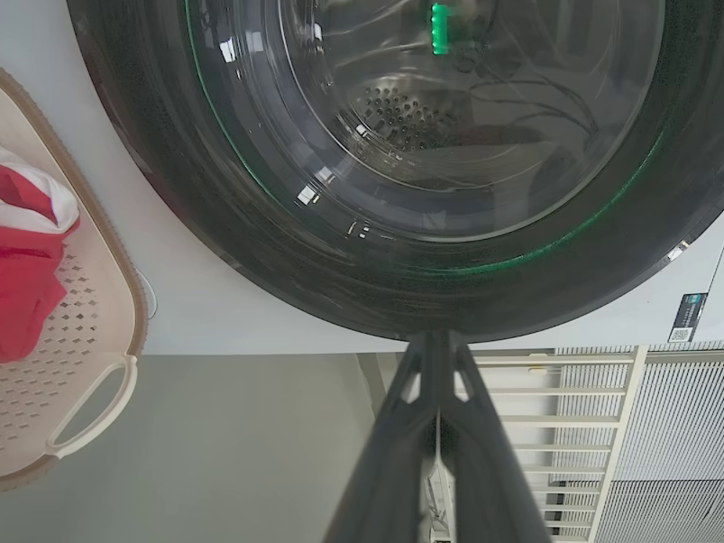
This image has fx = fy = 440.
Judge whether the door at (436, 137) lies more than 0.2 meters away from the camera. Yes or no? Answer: yes
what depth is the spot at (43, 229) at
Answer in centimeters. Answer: 34.5
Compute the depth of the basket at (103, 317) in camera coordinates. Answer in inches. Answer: 18.4
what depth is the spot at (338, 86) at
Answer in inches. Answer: 14.3
